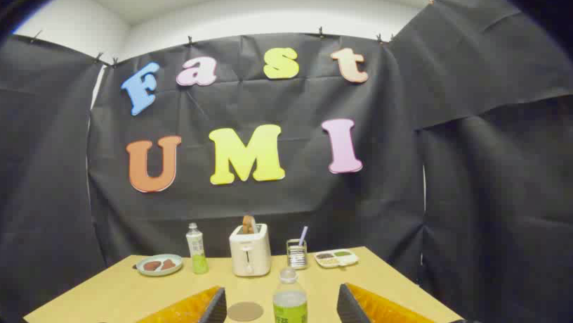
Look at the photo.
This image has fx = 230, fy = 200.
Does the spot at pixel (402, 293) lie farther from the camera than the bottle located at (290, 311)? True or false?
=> true
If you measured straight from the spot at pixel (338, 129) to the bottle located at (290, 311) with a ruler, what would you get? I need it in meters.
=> ~0.936 m
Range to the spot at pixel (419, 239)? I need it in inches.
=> 38.4 in.
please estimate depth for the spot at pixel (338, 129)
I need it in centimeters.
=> It's roughly 107.1 cm from the lens.
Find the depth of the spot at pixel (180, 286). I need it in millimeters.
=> It's roughly 560 mm from the lens.
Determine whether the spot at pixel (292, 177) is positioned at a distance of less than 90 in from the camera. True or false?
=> true
